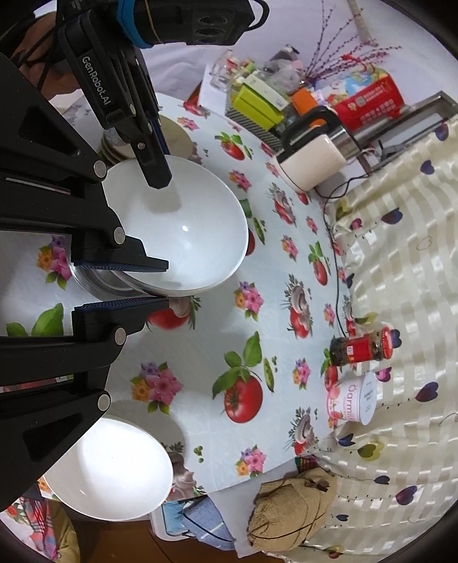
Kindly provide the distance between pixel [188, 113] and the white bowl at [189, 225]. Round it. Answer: Roughly 42 cm
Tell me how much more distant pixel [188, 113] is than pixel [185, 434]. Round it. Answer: Roughly 20 cm
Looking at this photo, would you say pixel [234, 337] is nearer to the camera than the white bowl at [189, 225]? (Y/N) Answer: N
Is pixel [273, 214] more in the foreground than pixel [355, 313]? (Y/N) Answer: Y
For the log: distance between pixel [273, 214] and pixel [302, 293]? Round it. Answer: Roughly 17 cm
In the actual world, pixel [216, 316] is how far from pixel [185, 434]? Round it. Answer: Roughly 15 cm
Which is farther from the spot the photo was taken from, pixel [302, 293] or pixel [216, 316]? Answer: Pixel [302, 293]
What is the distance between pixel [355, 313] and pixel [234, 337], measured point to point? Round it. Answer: Roughly 42 cm
